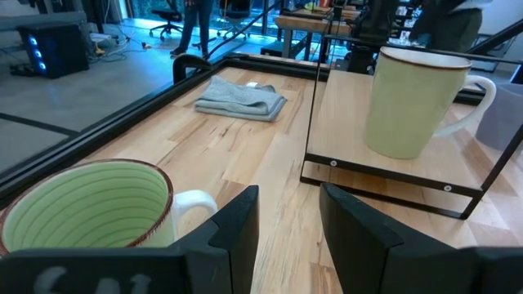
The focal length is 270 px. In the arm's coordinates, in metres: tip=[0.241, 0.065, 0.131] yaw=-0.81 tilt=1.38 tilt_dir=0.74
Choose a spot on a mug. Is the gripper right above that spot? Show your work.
Mug: at (104, 205)
Spot straight below the gripper: below the image
Gap right in the image ≈ -0.122 m
Gap up in the image ≈ 0.059 m
Image right, in the arm's axes = (cos(yaw), sin(yaw)) = (cos(-0.81), sin(-0.81)) = (0.689, -0.724)
Image up, in the arm's axes = (-sin(yaw), cos(yaw)) = (0.724, 0.689)
Move = gap right × image right + gap up × image up = -0.122 × (0.689, -0.724) + 0.059 × (0.724, 0.689) = (-0.041, 0.129) m
Goal = tip + move = (0.241, 0.065) + (-0.041, 0.129) = (0.200, 0.194) m
Distance to move = √((-0.041)² + 0.129²) = 0.135 m
Lined up (within 0.02 m)? 0.135 ≥ 0.02, so no
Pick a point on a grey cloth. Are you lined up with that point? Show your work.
Grey cloth: at (233, 100)
Spot straight below the gripper: below the image
Gap right in the image ≈ -0.062 m
Gap up in the image ≈ 0.406 m
Image right, in the arm's axes = (cos(yaw), sin(yaw)) = (cos(-0.81), sin(-0.81)) = (0.689, -0.724)
Image up, in the arm's axes = (-sin(yaw), cos(yaw)) = (0.724, 0.689)
Move = gap right × image right + gap up × image up = -0.062 × (0.689, -0.724) + 0.406 × (0.724, 0.689) = (0.251, 0.325) m
Goal = tip + move = (0.241, 0.065) + (0.251, 0.325) = (0.492, 0.390) m
Distance to move = √(0.251² + 0.325²) = 0.411 m
Lined up (within 0.02 m)? 0.411 ≥ 0.02, so no
